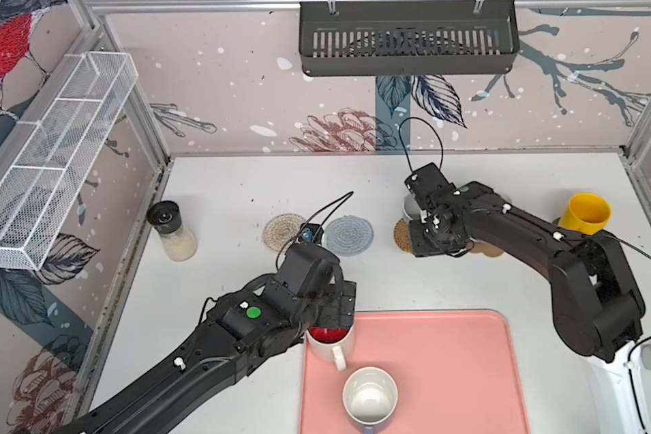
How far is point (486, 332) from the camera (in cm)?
92.1
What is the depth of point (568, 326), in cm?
58.1
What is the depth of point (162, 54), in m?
1.070
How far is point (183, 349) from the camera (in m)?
0.509
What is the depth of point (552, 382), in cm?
87.1
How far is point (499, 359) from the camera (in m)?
0.898
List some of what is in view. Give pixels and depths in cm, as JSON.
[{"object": "black hanging basket", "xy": [405, 39], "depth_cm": 107.3}, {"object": "black-lid spice jar", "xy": [164, 217], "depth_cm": 97.4}, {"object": "white mug purple handle", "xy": [369, 396], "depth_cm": 84.6}, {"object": "white wire mesh basket", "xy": [101, 82], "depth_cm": 93.8}]
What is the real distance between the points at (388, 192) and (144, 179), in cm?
60.8
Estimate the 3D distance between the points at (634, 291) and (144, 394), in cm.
54.4
